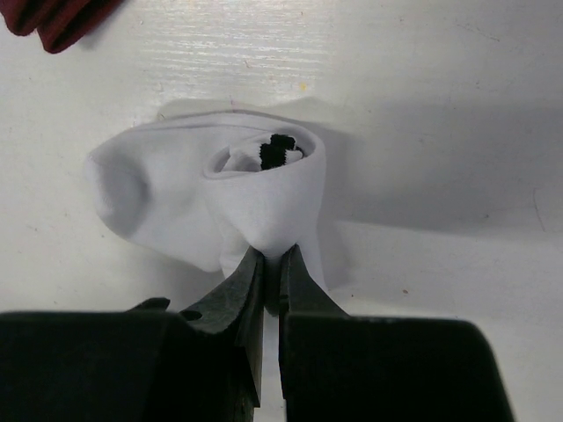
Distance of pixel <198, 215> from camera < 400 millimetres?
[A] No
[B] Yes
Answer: B
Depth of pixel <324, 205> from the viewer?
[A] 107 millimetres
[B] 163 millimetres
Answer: B
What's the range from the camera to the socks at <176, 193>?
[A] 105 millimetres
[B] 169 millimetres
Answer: B
